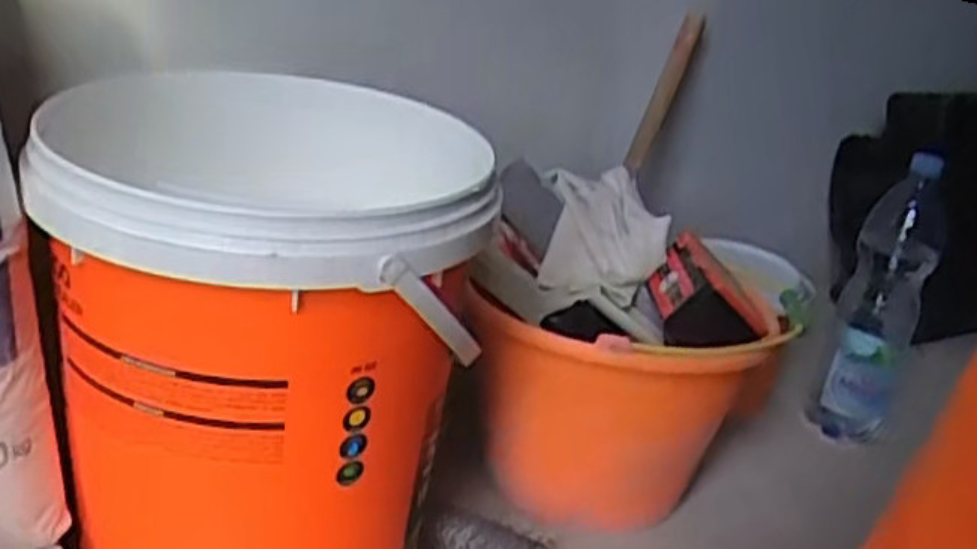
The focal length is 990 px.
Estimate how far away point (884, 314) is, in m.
1.073
